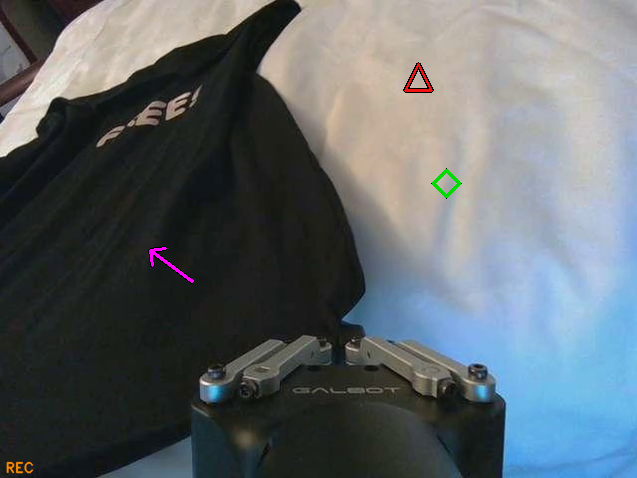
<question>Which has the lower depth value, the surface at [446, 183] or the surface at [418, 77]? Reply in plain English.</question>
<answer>The surface at [446, 183] is the nearer one.</answer>
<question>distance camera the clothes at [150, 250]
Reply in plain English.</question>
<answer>About 31.8 centimetres from the camera.</answer>
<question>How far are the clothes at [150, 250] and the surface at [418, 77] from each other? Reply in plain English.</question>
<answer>Roughly 27.2 centimetres in a straight line.</answer>
